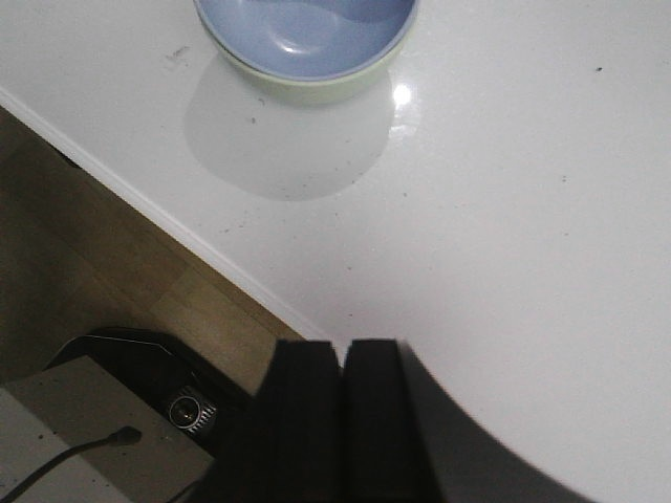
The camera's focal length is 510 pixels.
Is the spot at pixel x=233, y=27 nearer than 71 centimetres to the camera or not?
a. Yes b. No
a.
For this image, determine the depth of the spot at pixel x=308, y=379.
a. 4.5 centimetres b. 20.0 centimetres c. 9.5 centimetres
c.
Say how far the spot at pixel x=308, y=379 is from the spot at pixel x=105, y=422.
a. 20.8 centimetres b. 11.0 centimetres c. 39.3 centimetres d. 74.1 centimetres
d.
